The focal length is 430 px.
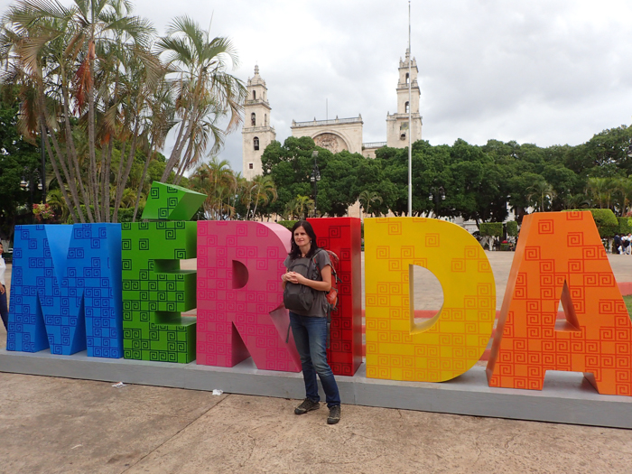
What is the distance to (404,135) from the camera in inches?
2562

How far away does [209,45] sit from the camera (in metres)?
12.3

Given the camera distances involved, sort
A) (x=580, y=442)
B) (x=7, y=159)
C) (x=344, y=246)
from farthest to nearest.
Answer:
(x=7, y=159)
(x=344, y=246)
(x=580, y=442)

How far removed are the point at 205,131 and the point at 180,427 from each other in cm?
1219

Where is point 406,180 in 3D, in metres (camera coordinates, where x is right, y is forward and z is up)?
(7.97, 37.38, 4.99)

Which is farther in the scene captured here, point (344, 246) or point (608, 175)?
point (608, 175)

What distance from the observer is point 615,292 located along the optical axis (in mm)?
3498

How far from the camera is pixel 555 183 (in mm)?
39688

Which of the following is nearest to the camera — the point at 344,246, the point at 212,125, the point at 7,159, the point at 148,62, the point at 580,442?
the point at 580,442

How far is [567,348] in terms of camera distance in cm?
355

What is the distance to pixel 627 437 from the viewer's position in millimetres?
3109

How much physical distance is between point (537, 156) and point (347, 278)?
45692 millimetres

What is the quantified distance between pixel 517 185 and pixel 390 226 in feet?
127

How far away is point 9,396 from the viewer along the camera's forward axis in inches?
162

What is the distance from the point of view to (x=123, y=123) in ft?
39.4

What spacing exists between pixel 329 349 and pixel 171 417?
149 centimetres

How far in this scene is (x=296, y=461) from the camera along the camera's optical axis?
2.85 m

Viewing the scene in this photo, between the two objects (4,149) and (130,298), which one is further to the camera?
(4,149)

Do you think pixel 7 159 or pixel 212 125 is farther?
pixel 7 159

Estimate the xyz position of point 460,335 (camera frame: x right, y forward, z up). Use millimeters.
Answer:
(1271, 3734, -863)

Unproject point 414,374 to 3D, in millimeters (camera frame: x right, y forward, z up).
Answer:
(896, 3857, -1243)

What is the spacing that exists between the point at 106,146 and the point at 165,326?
10788 mm

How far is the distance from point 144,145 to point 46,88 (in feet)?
10.7
